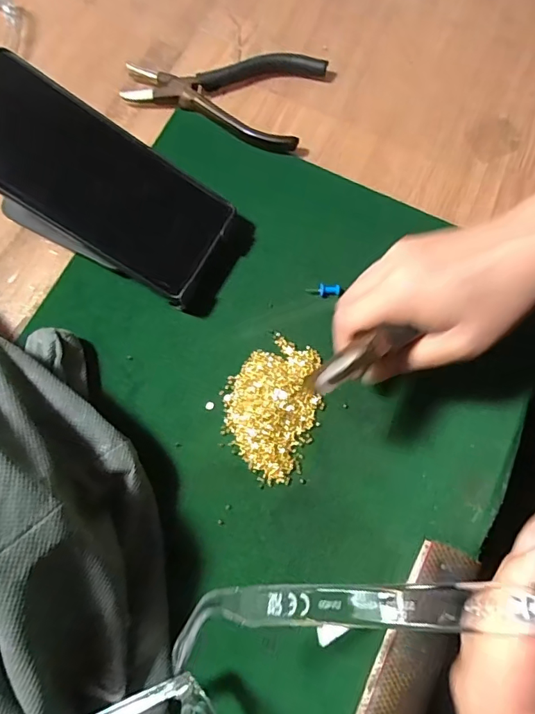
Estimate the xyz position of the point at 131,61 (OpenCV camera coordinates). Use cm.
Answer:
(-10.5, -22.8, 38.0)

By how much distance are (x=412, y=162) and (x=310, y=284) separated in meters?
0.124

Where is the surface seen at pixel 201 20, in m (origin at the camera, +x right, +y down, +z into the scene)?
(-0.052, -0.267, 0.392)

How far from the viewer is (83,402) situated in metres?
0.259

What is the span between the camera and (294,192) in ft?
1.120

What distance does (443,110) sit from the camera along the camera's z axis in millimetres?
357

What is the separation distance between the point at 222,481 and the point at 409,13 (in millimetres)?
389

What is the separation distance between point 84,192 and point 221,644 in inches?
10.80

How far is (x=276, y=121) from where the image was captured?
14.38 inches

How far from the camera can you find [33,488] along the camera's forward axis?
0.200m

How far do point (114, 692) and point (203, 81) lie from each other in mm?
391

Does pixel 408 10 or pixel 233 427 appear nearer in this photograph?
pixel 233 427

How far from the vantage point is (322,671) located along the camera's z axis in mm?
261

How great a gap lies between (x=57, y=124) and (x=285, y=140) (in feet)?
0.486

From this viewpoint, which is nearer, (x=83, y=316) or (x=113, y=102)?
(x=83, y=316)

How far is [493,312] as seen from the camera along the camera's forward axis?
219mm

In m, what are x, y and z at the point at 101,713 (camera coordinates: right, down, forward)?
(-0.079, 0.170, 0.225)

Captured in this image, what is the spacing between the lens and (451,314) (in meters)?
0.221

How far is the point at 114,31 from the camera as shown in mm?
390

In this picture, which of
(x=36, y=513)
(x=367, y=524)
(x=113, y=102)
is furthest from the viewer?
(x=113, y=102)

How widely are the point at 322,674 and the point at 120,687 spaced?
10.8cm

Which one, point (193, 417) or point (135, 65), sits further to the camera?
point (135, 65)

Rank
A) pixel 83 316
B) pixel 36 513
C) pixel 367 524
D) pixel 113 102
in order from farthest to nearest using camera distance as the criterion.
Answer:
pixel 113 102 → pixel 83 316 → pixel 367 524 → pixel 36 513
